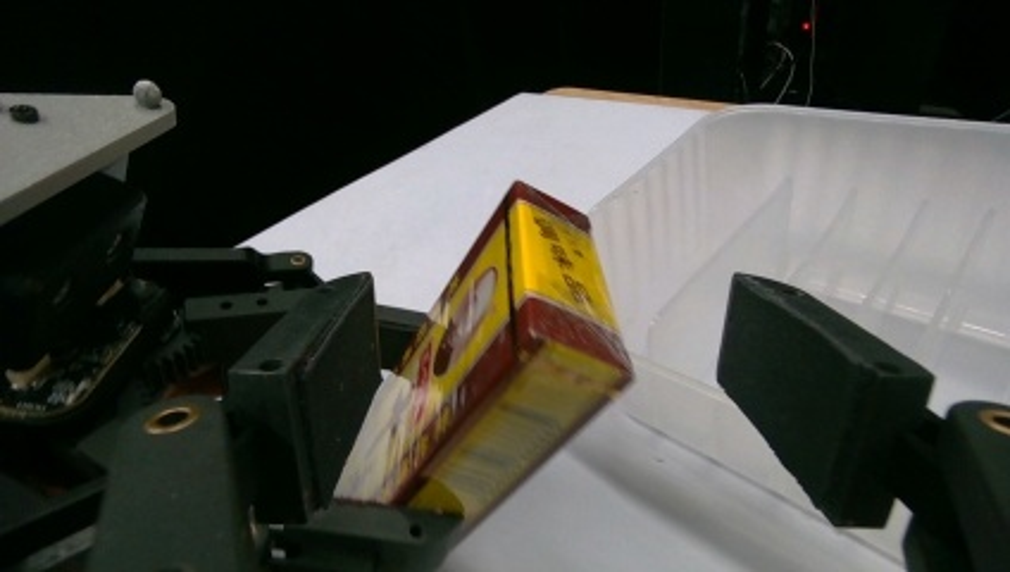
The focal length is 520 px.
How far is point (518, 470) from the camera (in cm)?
10.9
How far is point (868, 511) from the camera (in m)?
0.071
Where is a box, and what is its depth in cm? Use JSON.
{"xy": [518, 363], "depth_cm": 8.8}
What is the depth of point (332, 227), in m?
0.440
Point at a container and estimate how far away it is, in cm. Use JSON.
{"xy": [846, 203], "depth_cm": 22.2}
